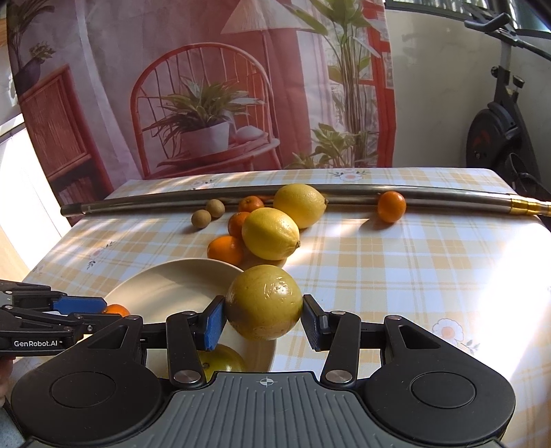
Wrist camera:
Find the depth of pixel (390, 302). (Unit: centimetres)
It's roughly 20.4 centimetres from the lens.

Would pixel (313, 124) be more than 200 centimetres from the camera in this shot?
no

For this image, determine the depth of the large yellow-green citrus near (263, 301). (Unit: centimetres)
The large yellow-green citrus near (263, 301) sits about 12.1 centimetres away.

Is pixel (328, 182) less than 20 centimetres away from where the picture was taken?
no

